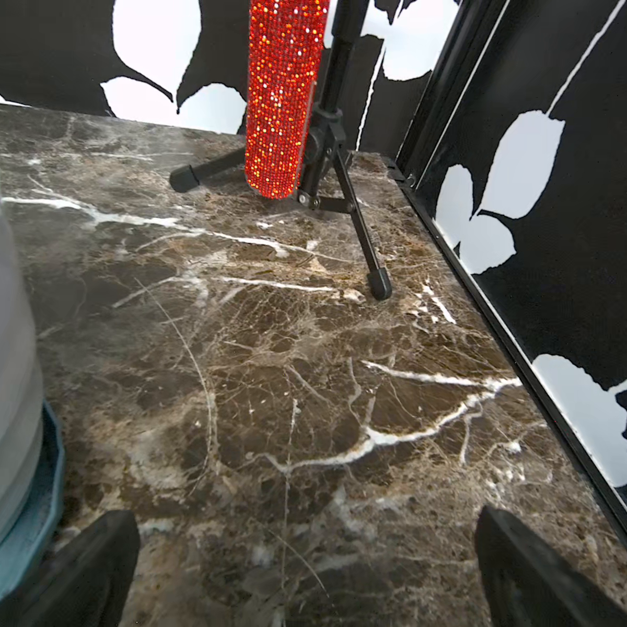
Query: What distance along the pointing axis separates the jaws from the red sequinned handle at <283, 97> (millimetres)?
Result: 159
Query: Is the black tripod stand at <363, 234> within a radius of 100 mm around the gripper fingertips? Write 1 for yes and 0 for no.
Result: 0
Query: Sideways, where's the red sequinned handle at <283, 97> compared to the fingertips (millimetres)? Positive means right.
Result: -12
